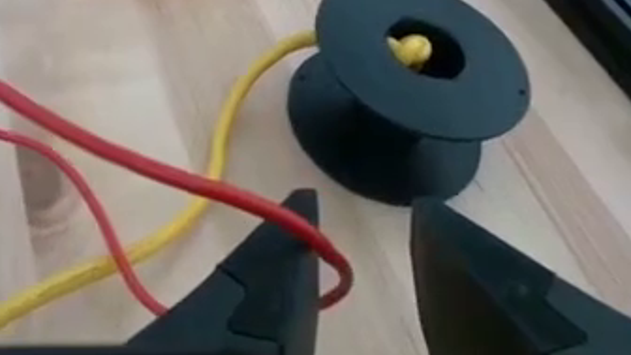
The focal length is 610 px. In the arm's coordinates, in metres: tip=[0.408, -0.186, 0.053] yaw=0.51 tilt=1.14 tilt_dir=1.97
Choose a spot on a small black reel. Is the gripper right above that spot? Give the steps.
Small black reel: pixel (393, 123)
Where the gripper would land: (298, 346)
Gap right in the image ≈ 0.016 m
Gap up in the image ≈ 0.046 m
Image right, in the arm's axes = (cos(yaw), sin(yaw)) = (cos(0.51), sin(0.51)) = (0.873, 0.488)
Image up, in the arm's axes = (-sin(yaw), cos(yaw)) = (-0.488, 0.873)
Move = gap right * image right + gap up * image up = 0.016 * (0.873, 0.488) + 0.046 * (-0.488, 0.873) = (-0.008, 0.048) m
Target = tip + move = (0.408, -0.186) + (-0.008, 0.048) = (0.400, -0.138) m
Distance to move = sqrt((-0.008)^2 + 0.048^2) = 0.049 m
Lined up (within 0.02 m)? 0.049 >= 0.02, so no
